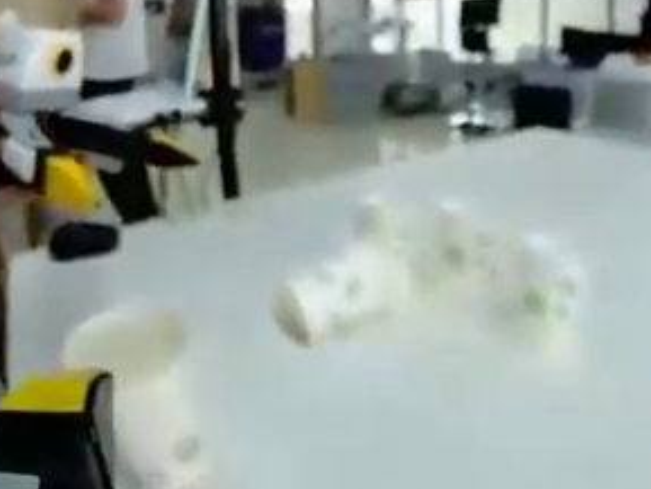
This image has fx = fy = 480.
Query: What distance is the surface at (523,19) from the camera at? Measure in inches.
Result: 189.1 inches
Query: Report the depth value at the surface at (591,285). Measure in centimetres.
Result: 41.7 centimetres
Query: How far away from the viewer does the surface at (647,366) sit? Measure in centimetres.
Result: 29.7 centimetres
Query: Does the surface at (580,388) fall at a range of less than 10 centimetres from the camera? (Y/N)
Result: N
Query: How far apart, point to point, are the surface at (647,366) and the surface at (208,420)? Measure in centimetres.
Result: 32.0 centimetres
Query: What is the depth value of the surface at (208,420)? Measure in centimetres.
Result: 30.3 centimetres
